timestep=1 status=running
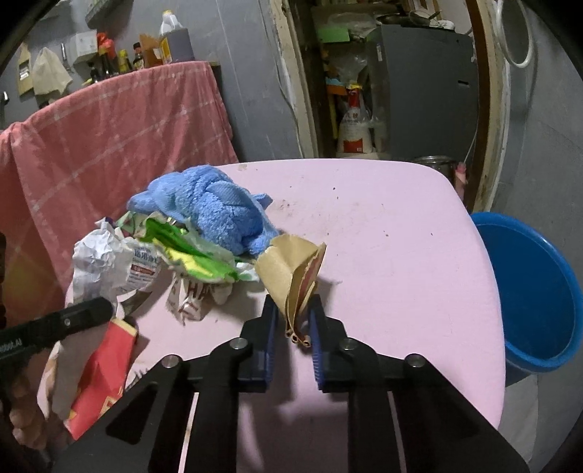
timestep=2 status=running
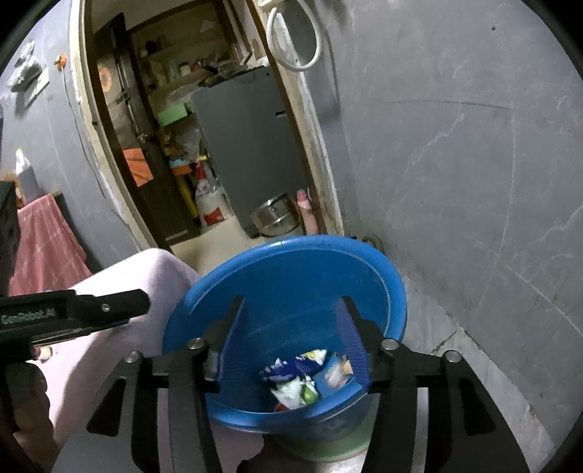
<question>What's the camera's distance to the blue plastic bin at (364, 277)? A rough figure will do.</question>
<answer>25 cm.</answer>
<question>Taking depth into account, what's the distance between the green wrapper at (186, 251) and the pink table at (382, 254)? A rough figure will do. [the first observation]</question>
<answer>13 cm.</answer>
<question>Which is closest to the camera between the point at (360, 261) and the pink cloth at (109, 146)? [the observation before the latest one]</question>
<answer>The point at (360, 261).</answer>
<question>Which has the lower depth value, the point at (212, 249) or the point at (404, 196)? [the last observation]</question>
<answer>The point at (404, 196).</answer>
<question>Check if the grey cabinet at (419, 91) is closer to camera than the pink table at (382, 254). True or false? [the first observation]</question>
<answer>False.</answer>
